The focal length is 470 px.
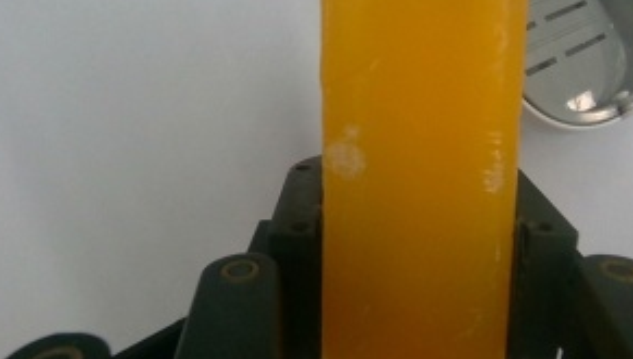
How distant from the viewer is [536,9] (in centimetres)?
17.9

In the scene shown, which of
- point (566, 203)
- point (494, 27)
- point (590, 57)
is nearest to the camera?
point (494, 27)

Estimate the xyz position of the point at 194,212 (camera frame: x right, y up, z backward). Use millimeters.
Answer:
(-53, -14, -213)

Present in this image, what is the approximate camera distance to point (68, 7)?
0.721ft

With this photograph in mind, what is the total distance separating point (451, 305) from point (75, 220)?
18.9cm

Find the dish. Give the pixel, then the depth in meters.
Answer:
(597, 5), 0.186 meters

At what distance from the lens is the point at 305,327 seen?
0.081 metres

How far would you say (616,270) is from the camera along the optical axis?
6.8cm

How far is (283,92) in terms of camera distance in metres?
0.214

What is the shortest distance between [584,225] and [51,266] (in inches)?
9.26

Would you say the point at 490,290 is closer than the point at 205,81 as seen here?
Yes

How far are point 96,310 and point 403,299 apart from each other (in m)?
0.179

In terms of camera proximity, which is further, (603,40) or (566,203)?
(566,203)

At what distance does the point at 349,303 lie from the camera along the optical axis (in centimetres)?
7.5

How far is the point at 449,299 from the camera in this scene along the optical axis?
7.2cm

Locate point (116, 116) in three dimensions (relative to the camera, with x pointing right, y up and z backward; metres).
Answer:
(-0.088, 0.028, -0.216)

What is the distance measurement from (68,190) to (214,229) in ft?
0.214

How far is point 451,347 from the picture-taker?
0.073 meters
